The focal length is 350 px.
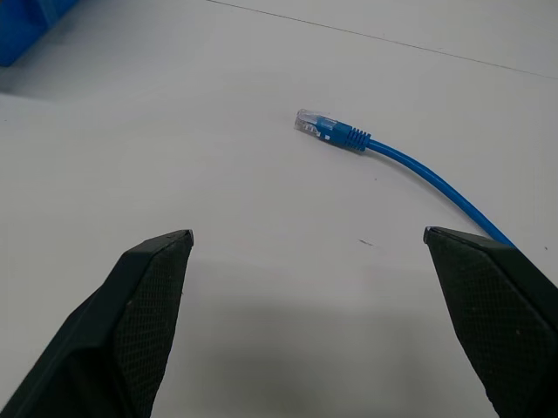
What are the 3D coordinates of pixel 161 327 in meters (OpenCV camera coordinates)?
(-0.025, 0.026, 0.075)

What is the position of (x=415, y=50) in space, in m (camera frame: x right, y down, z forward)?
(0.110, -0.125, 0.267)

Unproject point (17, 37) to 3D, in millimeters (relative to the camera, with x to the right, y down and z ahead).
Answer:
(-139, -93, 183)

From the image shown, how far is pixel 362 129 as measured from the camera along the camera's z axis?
0.198 meters

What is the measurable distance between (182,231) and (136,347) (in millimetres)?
42

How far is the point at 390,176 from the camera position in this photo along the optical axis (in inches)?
7.17

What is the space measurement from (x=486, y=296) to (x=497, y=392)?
0.062ft

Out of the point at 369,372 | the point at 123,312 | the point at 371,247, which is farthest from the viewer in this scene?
the point at 371,247

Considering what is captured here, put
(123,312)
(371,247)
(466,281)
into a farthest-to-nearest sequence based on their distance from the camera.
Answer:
(371,247), (466,281), (123,312)

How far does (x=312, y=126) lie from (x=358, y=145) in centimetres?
2.6

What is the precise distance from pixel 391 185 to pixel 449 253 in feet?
0.306

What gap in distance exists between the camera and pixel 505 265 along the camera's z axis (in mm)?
70

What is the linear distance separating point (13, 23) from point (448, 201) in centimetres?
24.4

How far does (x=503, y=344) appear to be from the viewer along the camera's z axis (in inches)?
2.66

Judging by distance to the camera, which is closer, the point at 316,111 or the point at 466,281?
the point at 466,281

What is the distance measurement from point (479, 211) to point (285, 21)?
0.630ft

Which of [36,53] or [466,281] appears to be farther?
[36,53]

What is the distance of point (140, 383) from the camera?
0.214 feet

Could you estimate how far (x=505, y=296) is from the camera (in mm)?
67

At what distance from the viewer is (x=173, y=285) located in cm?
8.4

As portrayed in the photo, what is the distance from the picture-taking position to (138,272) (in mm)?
69

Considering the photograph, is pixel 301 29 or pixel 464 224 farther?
pixel 301 29

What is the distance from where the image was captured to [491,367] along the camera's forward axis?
0.233ft
